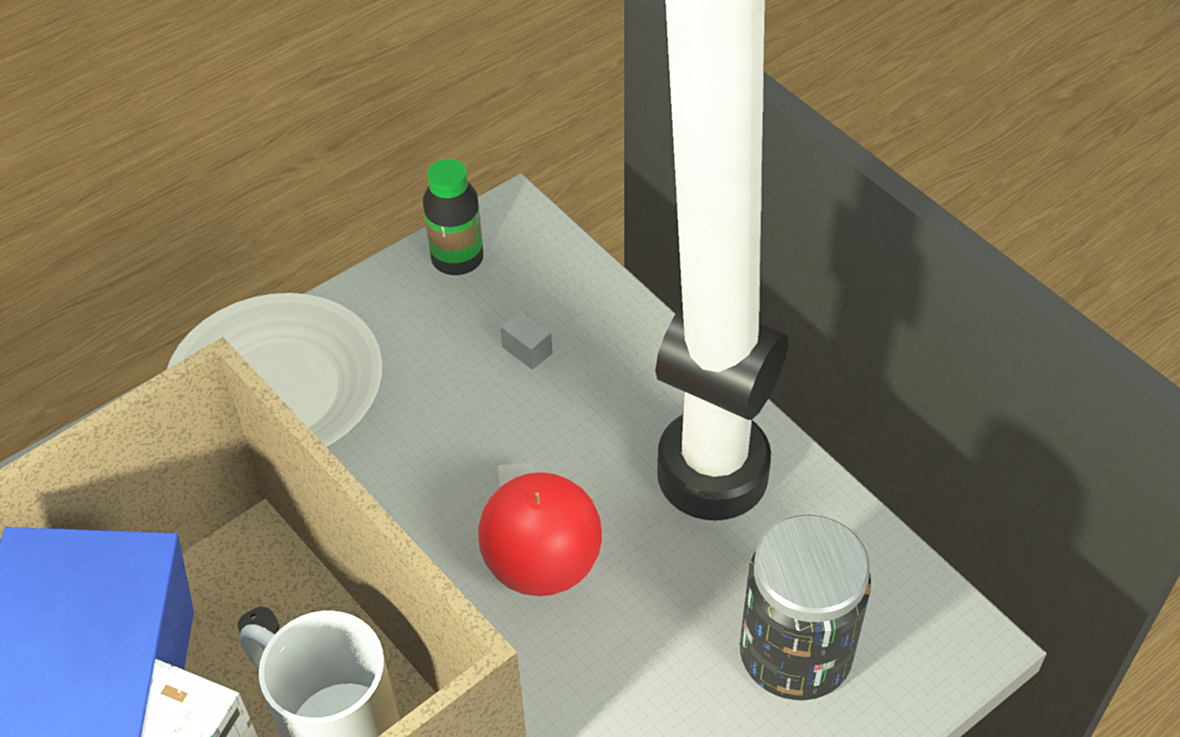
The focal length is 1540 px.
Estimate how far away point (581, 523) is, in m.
1.019
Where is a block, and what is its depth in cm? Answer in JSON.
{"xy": [526, 340], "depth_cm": 117.0}
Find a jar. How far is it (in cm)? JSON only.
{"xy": [804, 607], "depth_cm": 92.1}
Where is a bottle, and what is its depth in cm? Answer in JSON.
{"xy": [453, 218], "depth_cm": 119.7}
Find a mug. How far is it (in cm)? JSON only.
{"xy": [323, 676], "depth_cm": 100.2}
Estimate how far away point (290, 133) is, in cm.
226.5
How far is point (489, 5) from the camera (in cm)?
244.0
